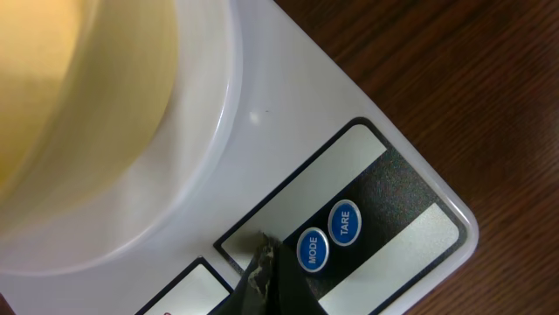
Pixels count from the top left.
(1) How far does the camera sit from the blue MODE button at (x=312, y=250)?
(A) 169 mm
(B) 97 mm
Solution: B
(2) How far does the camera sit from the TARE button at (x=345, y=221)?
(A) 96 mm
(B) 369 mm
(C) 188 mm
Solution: A
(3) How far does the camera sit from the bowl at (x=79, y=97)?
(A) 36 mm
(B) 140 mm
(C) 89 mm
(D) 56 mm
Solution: C
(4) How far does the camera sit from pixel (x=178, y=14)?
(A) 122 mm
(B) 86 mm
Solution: B
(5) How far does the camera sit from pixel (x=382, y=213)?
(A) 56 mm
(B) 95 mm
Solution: B
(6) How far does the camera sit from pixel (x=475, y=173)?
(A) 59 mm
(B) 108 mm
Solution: B
